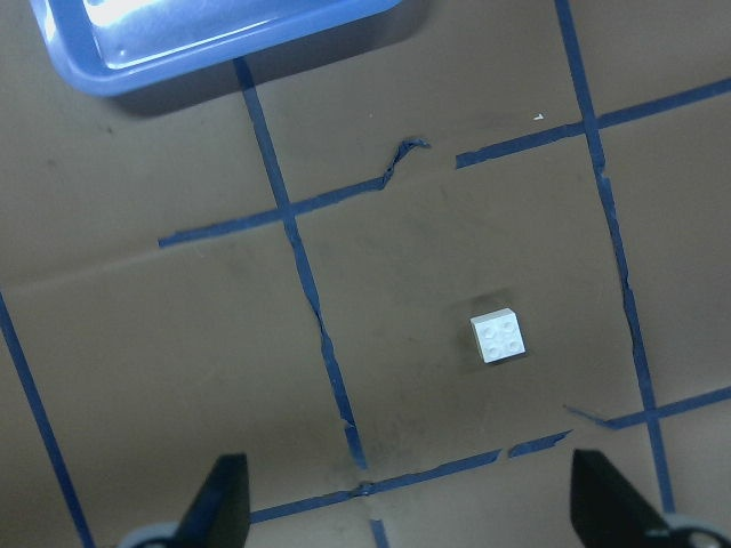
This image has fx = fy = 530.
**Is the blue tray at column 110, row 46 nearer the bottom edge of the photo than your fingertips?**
No

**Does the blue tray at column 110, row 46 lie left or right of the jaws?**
Left

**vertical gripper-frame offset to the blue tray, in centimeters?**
Up: 20 cm

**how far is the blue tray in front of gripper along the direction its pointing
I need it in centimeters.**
~26 cm

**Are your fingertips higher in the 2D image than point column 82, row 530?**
Yes

